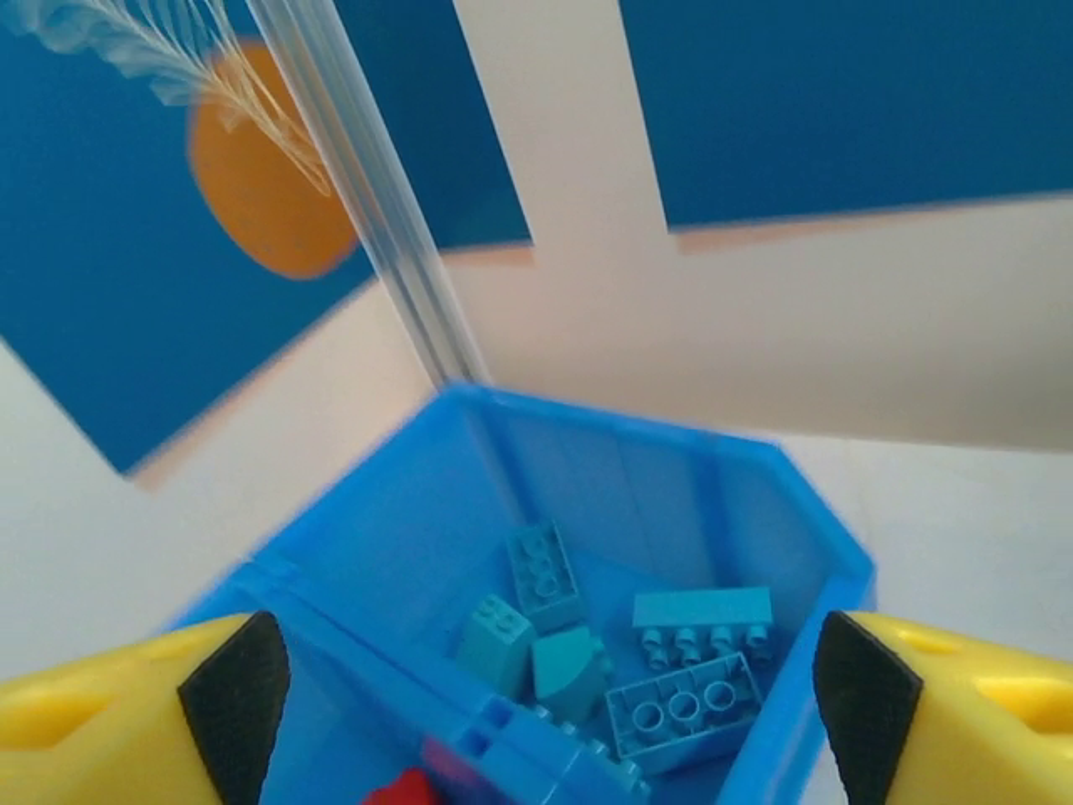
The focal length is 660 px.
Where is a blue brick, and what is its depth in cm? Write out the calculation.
Location: (545, 586)
Endpoints: (515, 587), (571, 568)
Apparent span = sqrt((571 - 515)^2 + (587 - 568)^2) = 59 px
Actual span ≈ 3.3 cm
Distance from the camera = focal length * actual span / apparent span = 660 * 3.3 / 59 = 36.9 cm
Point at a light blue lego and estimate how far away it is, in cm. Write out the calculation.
Location: (688, 716)
Endpoints: (613, 739), (759, 695)
Apparent span = sqrt((759 - 613)^2 + (739 - 695)^2) = 152 px
Actual span ≈ 6.5 cm
Distance from the camera = focal length * actual span / apparent span = 660 * 6.5 / 152 = 28.2 cm
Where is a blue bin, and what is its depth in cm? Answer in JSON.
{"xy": [374, 579], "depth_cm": 35.8}
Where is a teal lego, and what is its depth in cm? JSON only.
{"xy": [497, 636], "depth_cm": 32.5}
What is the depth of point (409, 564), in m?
0.376
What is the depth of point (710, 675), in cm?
29.1
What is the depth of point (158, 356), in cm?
41.1
